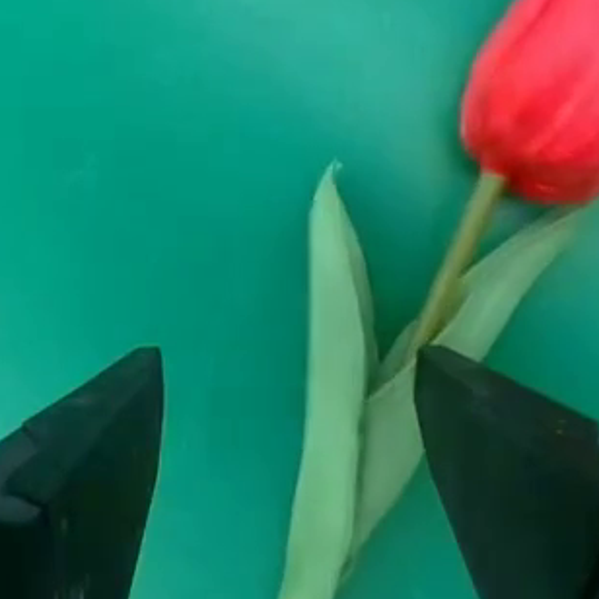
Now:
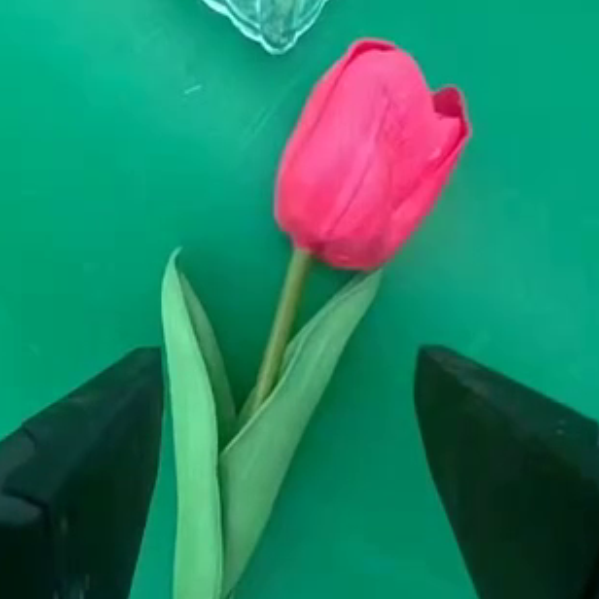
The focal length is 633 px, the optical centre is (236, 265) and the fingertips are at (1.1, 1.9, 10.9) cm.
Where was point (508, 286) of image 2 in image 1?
out of view
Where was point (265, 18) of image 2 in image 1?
out of view
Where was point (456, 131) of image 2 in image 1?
out of view
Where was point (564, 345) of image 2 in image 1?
out of view
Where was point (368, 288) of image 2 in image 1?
[563, 231]
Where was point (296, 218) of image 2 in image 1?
[498, 133]
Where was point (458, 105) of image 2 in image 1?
out of view
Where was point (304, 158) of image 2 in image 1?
[519, 57]
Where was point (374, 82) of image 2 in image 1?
out of view
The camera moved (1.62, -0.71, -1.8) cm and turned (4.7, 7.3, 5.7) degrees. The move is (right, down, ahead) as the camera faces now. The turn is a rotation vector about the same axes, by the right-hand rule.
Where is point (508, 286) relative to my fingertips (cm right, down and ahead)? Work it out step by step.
Same point in image 1: out of view, so can't triangulate
Depth by eye ≈ 14.7 cm
Right of the camera = (x - centre x) · depth / focal length = (508 - 236) · 14.7 / 633 = 6.3 cm
Down from the camera = (y - centre y) · depth / focal length = (286 - 265) · 14.7 / 633 = 0.5 cm
From the fingertips = (right, down, depth) - fingertips = (6.3, 0.5, 14.7) - (1.1, 1.9, 10.9) = (5.2, -1.4, 3.8) cm
Between the fingers? no
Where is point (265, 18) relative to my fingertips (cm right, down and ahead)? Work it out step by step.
Same point in image 1: out of view, so can't triangulate
Depth by eye ≈ 14.4 cm
Right of the camera = (x - centre x) · depth / focal length = (265 - 236) · 14.4 / 633 = 0.7 cm
Down from the camera = (y - centre y) · depth / focal length = (18 - 265) · 14.4 / 633 = -5.6 cm
From the fingertips = (right, down, depth) - fingertips = (0.7, -5.6, 14.4) - (1.1, 1.9, 10.9) = (-0.4, -7.5, 3.5) cm
Between the fingers? no
